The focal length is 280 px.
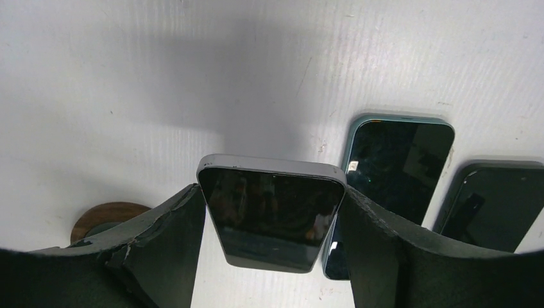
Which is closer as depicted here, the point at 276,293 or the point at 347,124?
the point at 347,124

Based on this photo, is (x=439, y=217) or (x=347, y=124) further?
(x=439, y=217)

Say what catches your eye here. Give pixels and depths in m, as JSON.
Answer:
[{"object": "dark phone", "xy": [494, 206], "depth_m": 0.213}, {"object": "dark screen", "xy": [272, 219], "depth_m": 0.150}, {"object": "teal-edged phone", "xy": [391, 172], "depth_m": 0.198}]

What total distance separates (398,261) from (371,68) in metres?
0.129

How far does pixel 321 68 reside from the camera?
17.1cm

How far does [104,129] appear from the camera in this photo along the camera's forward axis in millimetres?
185

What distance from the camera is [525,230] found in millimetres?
226

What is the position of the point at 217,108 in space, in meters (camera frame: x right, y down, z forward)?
(-0.038, -0.031, 0.181)

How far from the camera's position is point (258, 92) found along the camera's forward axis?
17.7cm

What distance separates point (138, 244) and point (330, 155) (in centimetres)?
14.7

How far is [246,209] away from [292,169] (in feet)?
0.124

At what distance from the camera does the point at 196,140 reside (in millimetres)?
191

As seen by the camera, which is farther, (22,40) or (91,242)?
(22,40)

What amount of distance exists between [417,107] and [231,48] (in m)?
0.126

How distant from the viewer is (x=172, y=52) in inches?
6.49

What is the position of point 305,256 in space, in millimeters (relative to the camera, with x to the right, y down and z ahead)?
(18, 62, 172)

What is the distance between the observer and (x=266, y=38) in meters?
0.163

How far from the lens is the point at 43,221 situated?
21.8cm
